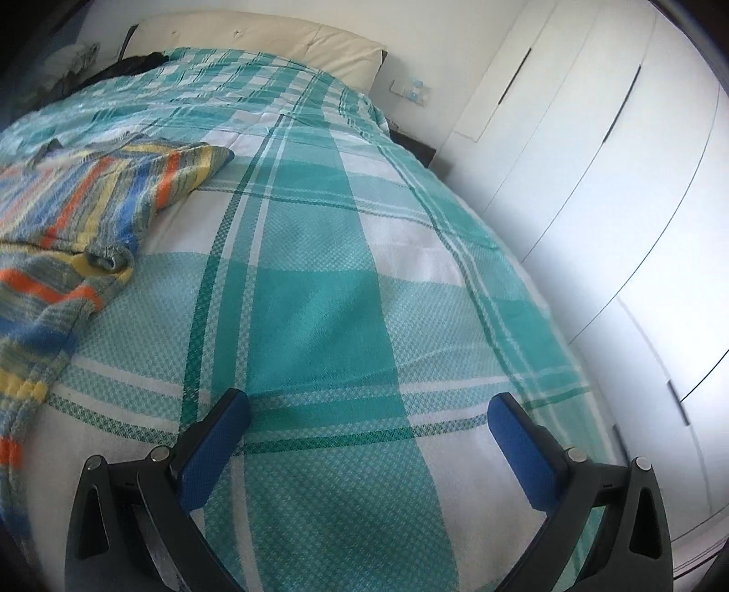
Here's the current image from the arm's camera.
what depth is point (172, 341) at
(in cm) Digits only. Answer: 9.4
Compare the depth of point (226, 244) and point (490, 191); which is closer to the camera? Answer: point (226, 244)
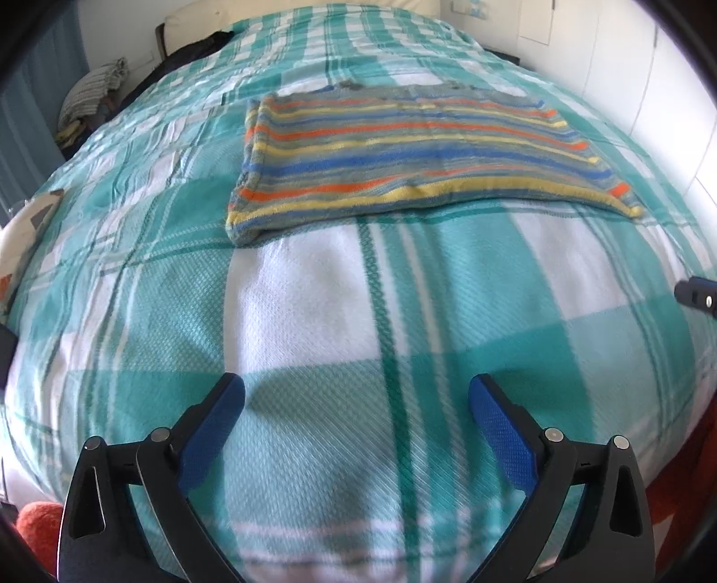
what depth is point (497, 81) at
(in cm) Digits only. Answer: 34.3
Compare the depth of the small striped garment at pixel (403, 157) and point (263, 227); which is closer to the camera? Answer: point (263, 227)
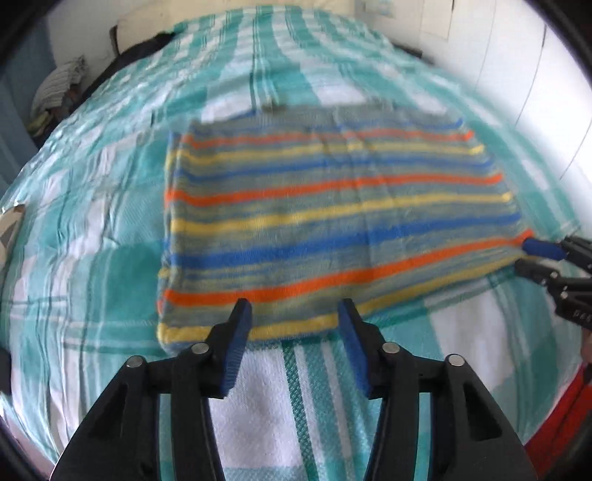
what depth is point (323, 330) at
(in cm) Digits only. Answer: 13.2
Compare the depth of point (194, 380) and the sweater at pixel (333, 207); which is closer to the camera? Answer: point (194, 380)
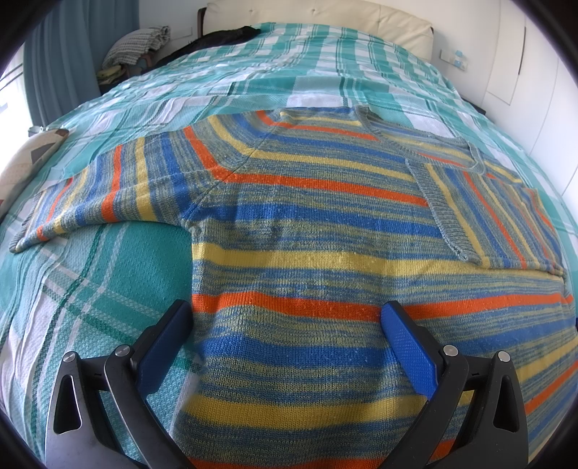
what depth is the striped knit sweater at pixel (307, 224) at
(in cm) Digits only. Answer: 11.8
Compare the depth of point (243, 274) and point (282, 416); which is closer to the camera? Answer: point (282, 416)
